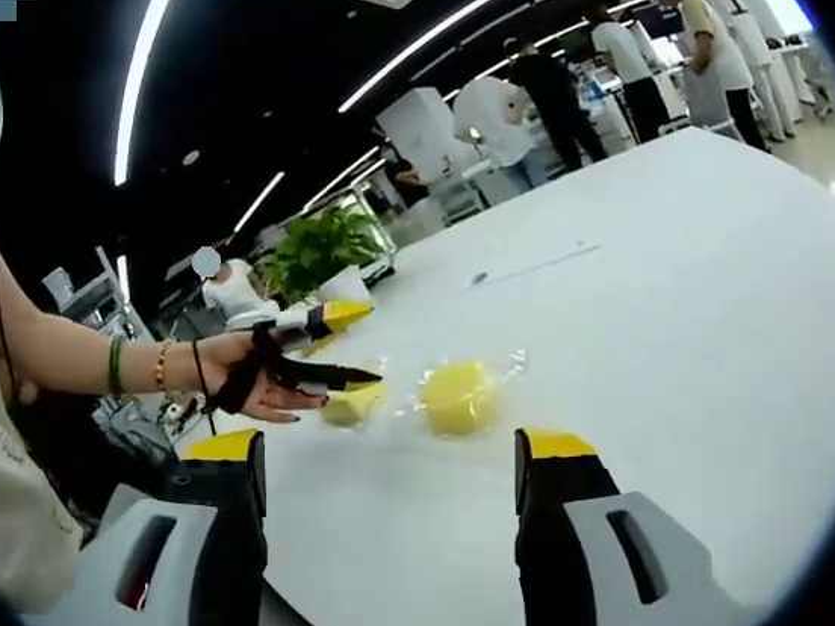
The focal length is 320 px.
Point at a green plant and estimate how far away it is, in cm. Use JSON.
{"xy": [321, 245], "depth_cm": 86.3}
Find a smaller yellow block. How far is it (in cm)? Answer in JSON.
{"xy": [348, 409], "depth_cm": 41.8}
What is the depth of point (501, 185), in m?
3.00
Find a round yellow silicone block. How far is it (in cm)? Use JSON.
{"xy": [459, 390], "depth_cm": 29.5}
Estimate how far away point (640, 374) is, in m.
0.21
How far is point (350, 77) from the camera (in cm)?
341.8
